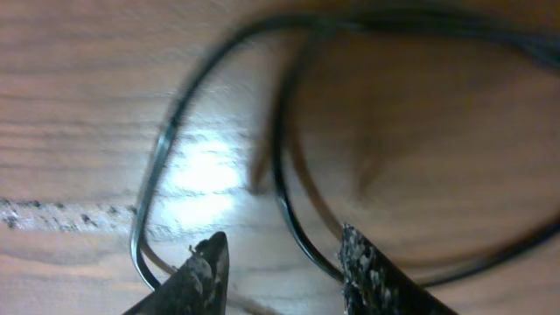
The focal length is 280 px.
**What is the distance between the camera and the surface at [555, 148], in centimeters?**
9.2 centimeters

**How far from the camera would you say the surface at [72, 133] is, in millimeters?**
106 millimeters

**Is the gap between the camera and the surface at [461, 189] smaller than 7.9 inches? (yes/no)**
yes

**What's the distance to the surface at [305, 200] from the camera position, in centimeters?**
11.0 centimeters

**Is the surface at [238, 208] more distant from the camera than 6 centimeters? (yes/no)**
yes

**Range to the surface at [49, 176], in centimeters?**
11.6 centimeters

